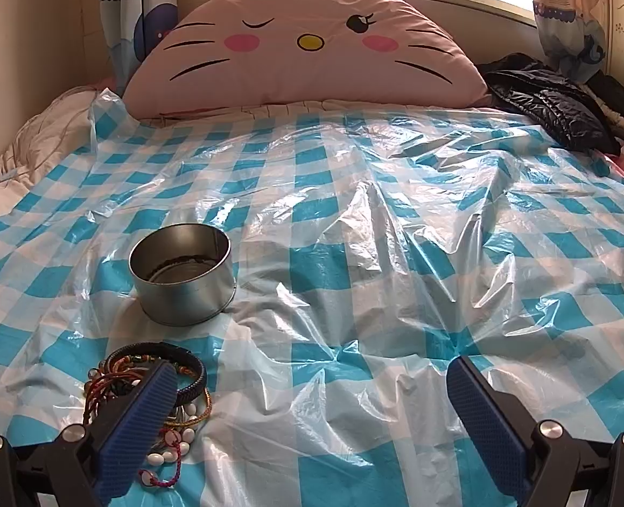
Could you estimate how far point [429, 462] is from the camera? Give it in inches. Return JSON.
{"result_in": 5.8}
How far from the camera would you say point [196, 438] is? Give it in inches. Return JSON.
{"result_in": 6.8}
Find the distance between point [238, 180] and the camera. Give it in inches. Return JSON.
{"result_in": 20.3}
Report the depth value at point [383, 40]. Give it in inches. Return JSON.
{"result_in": 31.0}
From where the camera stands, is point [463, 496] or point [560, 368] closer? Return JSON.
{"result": "point [463, 496]"}
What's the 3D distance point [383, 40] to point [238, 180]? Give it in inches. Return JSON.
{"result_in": 25.5}
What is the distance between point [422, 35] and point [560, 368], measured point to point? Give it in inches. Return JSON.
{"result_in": 38.2}
